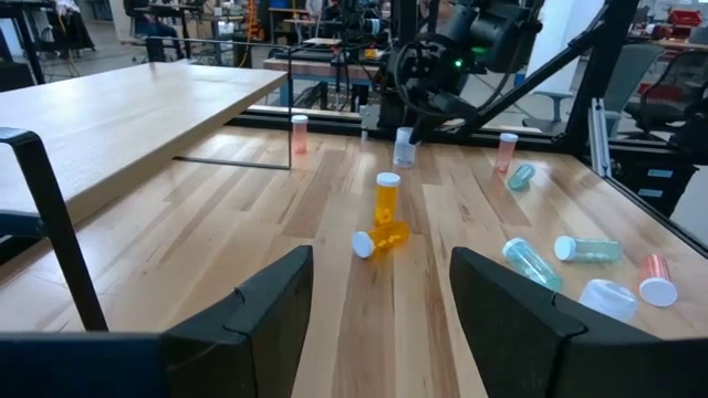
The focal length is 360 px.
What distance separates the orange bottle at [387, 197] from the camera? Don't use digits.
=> Forty-two centimetres
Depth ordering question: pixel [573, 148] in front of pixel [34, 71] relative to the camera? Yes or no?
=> Yes
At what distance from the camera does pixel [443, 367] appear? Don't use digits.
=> Twenty-six centimetres
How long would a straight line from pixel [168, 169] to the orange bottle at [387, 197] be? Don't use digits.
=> Thirty-five centimetres
